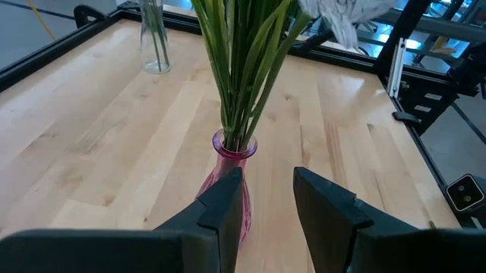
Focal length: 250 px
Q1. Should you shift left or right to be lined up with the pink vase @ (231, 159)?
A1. left

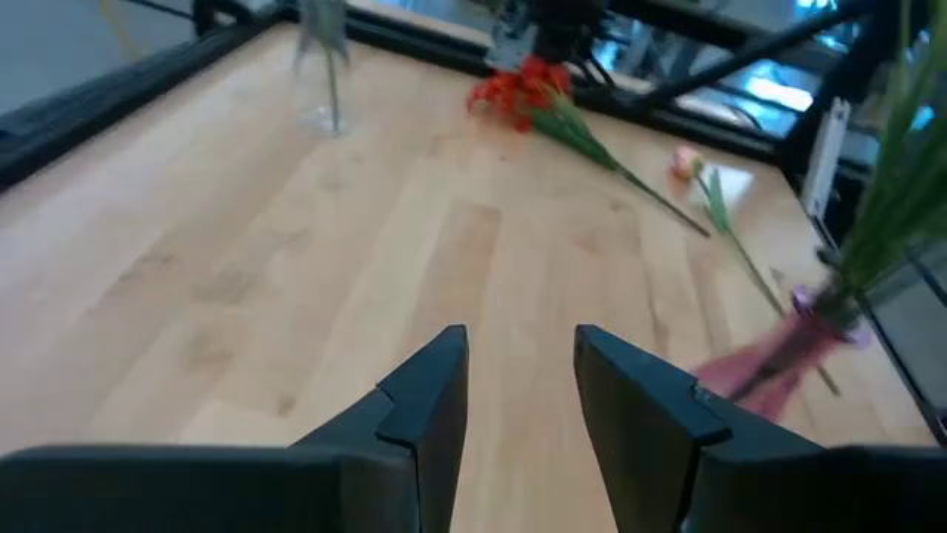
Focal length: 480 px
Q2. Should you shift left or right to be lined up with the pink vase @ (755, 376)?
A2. right

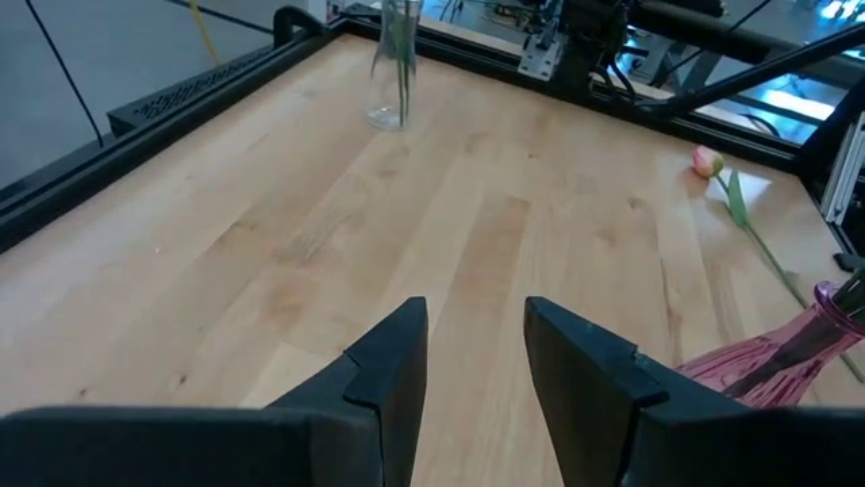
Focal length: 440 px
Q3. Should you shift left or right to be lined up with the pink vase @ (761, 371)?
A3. right

